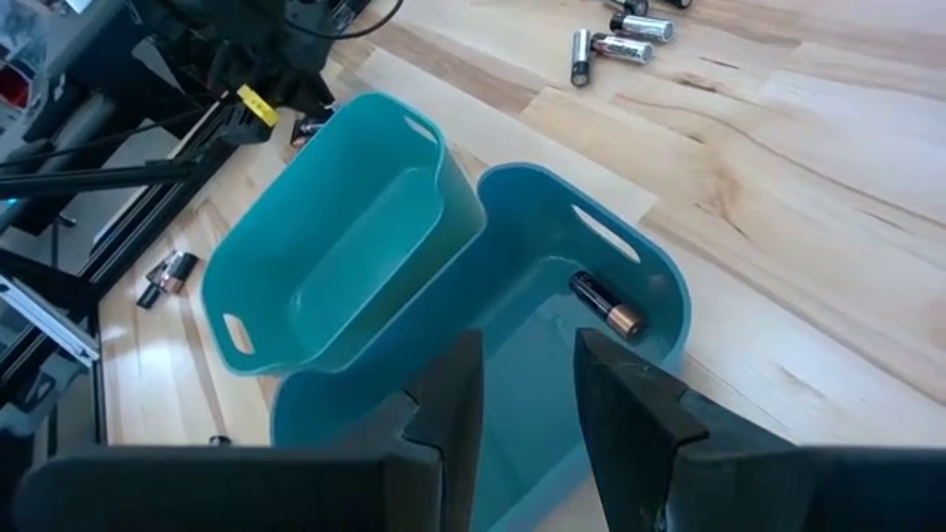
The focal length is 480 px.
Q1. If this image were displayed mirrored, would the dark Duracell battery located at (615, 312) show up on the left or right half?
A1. left

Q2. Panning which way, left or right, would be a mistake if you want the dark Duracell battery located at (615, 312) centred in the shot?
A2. left

